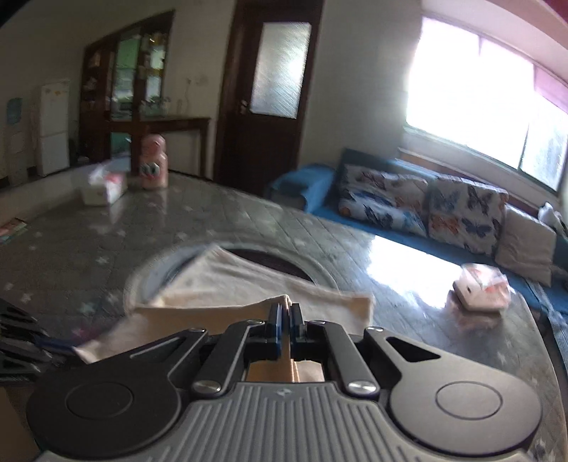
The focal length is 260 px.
<question>Which sits closer to the camera, pixel (124, 270) or pixel (230, 182), in this frame?</question>
<answer>pixel (124, 270)</answer>
<question>Of pixel (164, 52) and pixel (427, 245), which is a longer way from the camera?</question>
<answer>pixel (164, 52)</answer>
<question>distance from pixel (428, 158) to pixel (311, 201)?</question>
<answer>around 1.40 m</answer>
